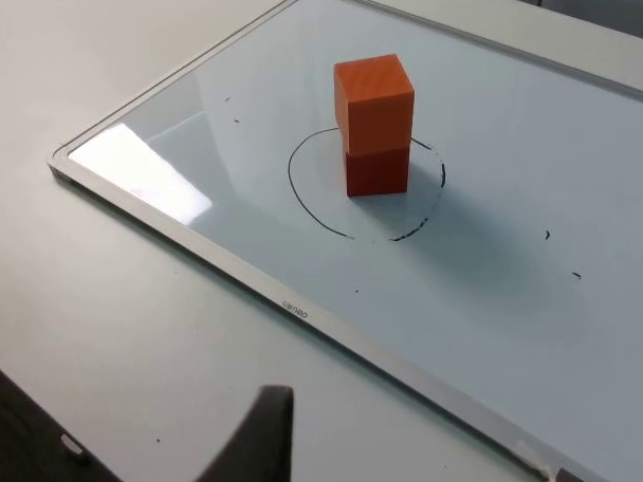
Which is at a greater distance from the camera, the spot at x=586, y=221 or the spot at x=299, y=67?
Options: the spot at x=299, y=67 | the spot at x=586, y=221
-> the spot at x=299, y=67
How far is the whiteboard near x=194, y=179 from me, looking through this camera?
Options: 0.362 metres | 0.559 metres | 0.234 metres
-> 0.559 metres
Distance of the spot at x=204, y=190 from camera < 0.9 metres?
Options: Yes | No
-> Yes
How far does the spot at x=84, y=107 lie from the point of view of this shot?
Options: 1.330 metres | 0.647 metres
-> 0.647 metres
